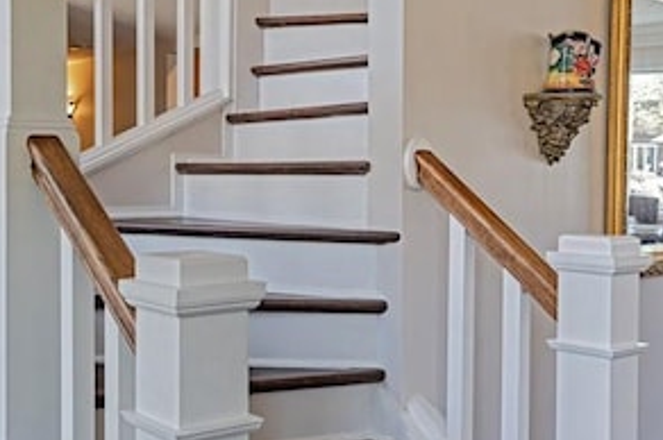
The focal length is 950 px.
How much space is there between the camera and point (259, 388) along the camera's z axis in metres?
2.25

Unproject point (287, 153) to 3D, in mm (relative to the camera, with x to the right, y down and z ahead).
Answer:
(-148, -221, 3151)

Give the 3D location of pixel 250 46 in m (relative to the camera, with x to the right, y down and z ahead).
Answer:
(-0.29, -0.62, 3.37)

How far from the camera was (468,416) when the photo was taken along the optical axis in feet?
8.04

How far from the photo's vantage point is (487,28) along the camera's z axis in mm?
2768

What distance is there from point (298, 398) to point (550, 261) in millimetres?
675

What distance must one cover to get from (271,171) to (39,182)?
1190 millimetres

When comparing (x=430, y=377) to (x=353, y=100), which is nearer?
(x=430, y=377)

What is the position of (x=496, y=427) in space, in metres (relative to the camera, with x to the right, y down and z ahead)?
(0.45, 0.58, 2.80)

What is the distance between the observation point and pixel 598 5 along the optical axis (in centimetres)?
321

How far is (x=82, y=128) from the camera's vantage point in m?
5.65

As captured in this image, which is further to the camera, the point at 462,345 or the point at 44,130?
the point at 462,345

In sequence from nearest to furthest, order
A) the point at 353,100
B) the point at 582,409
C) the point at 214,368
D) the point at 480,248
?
the point at 214,368 < the point at 582,409 < the point at 480,248 < the point at 353,100

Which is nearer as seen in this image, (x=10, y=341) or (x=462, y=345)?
(x=10, y=341)

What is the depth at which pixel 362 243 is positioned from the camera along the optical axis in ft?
8.34

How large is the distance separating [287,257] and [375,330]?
32 cm

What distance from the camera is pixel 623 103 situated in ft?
10.8

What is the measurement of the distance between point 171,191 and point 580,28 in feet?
4.60

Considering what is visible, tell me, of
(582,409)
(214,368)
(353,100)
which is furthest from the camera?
(353,100)

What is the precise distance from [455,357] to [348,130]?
2.73ft

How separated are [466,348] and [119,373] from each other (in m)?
1.12

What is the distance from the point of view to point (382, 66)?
8.39ft

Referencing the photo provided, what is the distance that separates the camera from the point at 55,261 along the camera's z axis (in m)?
1.84
